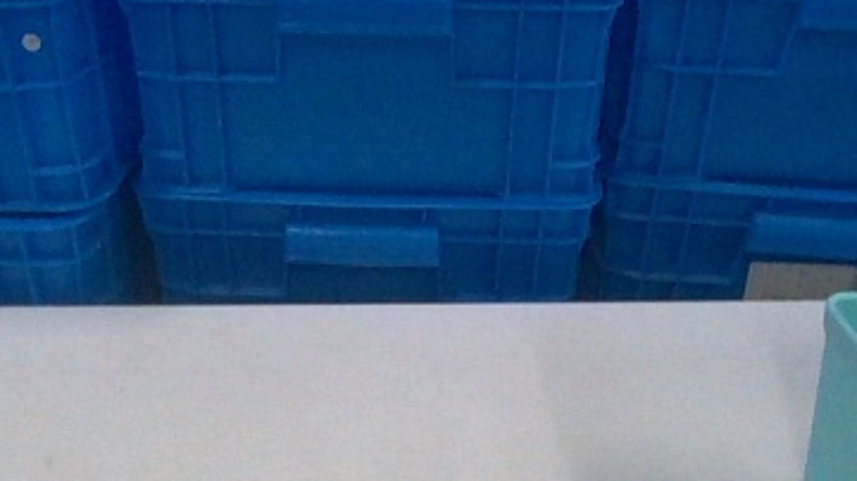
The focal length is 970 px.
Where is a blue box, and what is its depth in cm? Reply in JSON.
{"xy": [427, 67], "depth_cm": 59.0}
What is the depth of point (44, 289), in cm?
62.0
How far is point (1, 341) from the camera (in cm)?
57.6
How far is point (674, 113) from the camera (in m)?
0.644
